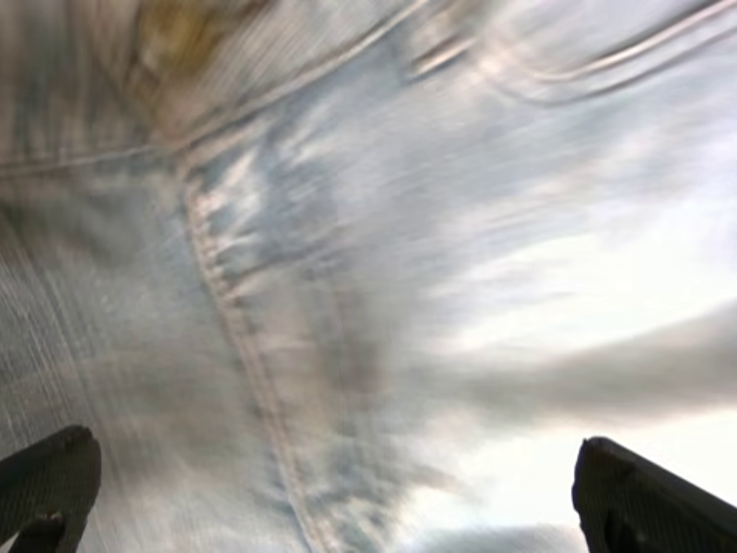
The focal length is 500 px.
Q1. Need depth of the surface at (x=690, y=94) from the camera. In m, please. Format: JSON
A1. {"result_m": 0.179}

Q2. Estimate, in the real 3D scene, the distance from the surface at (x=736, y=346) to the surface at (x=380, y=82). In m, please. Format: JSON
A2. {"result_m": 0.199}

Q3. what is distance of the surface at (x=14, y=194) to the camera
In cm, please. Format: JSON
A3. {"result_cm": 12.2}

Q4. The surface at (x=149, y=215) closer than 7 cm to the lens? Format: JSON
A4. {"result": false}

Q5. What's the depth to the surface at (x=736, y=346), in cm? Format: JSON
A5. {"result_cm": 22.7}

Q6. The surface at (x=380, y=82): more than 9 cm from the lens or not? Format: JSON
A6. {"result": true}

